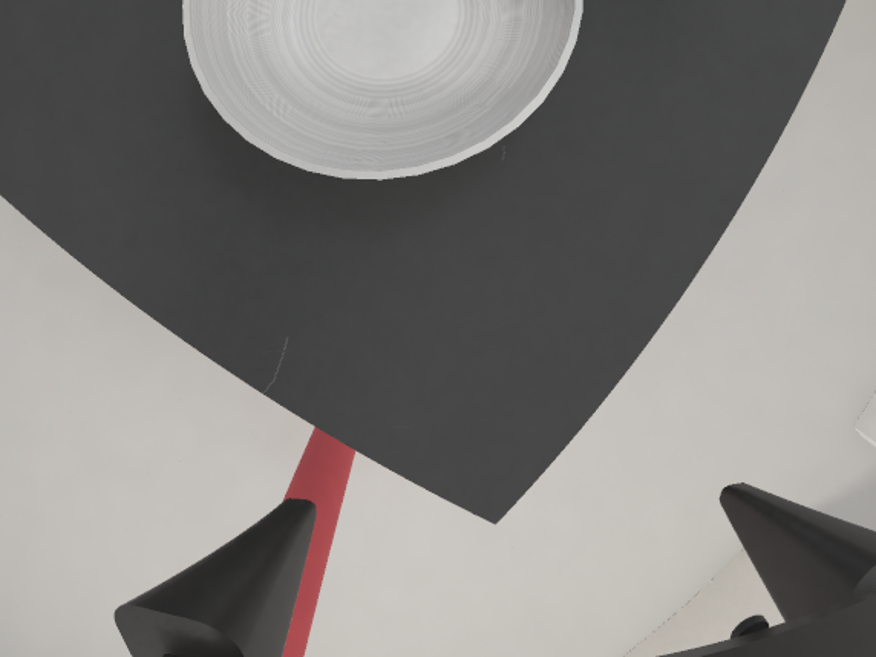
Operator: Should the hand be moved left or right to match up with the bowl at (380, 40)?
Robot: left
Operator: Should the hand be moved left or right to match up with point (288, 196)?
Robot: left
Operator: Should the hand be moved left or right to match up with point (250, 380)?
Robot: left
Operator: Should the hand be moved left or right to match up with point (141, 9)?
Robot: left
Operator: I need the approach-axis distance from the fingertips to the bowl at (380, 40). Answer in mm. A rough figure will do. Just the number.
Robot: 135
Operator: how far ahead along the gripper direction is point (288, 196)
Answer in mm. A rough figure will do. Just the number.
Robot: 141
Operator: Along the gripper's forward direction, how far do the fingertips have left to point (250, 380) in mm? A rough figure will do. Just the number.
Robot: 145
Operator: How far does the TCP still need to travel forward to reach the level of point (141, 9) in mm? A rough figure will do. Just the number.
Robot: 137
